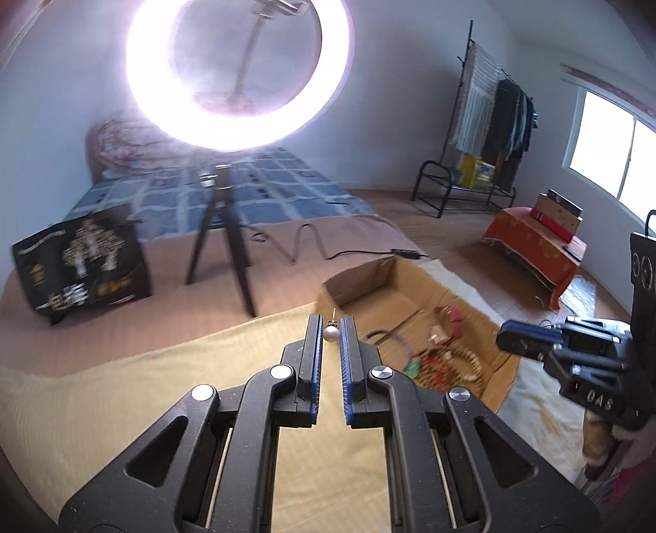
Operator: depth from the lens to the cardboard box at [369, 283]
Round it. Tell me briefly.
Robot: 15 in, roughly.
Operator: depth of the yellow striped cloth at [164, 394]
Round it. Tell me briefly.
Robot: 8 in, roughly.
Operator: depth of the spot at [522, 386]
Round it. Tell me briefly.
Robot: 11 in, roughly.
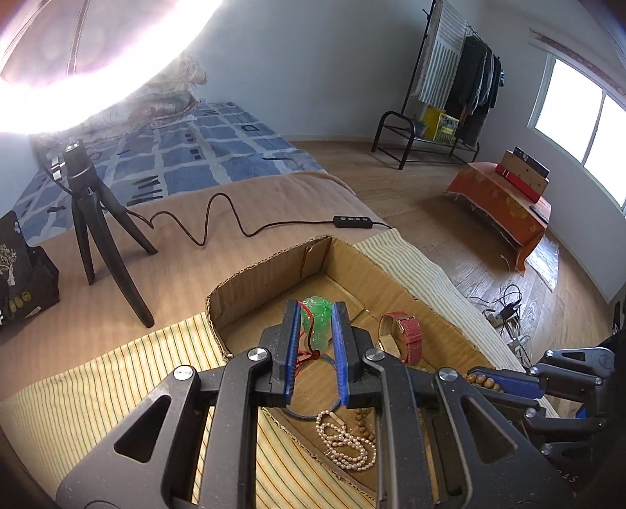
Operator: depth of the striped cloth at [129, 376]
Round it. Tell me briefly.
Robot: 6 in, roughly.
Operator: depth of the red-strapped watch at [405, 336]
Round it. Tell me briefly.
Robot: 8 in, roughly.
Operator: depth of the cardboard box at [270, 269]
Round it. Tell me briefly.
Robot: 9 in, roughly.
